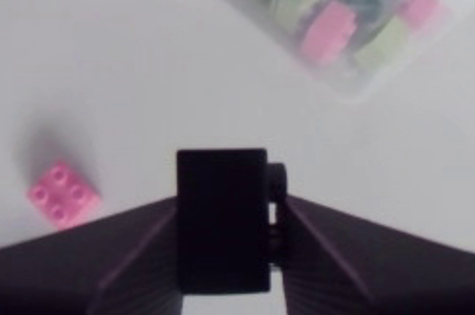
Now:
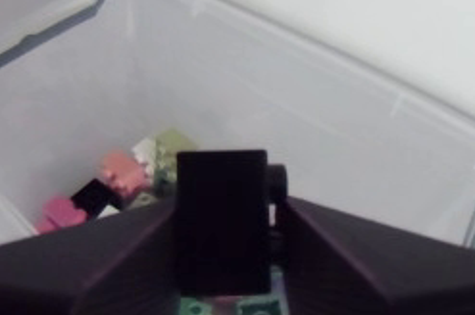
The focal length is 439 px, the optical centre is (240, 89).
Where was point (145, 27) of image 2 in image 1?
out of view
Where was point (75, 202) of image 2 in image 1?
out of view
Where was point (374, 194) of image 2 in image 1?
out of view
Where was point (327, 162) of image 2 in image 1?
out of view
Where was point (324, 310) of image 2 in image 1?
on the gripper
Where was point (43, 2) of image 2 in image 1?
out of view
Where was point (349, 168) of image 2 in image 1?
out of view
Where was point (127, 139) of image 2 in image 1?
out of view
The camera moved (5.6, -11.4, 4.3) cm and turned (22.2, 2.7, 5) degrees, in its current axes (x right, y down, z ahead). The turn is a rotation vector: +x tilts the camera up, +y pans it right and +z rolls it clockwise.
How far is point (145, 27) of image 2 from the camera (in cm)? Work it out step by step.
In image 1: out of view, so can't triangulate
Depth by eye: about 31.4 cm
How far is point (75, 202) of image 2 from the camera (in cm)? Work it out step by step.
In image 1: out of view, so can't triangulate
Depth by eye: about 32.4 cm
